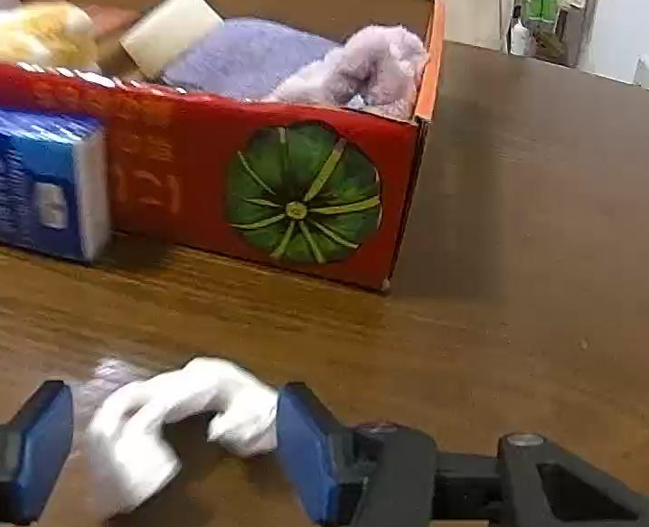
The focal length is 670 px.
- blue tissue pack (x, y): x=17, y=178
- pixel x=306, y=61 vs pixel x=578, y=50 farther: Pixel x=578, y=50.
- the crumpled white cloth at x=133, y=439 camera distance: 158 mm.
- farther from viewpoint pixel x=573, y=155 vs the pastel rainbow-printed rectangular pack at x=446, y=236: No pastel rainbow-printed rectangular pack in view.
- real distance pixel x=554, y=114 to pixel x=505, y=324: 256 mm.
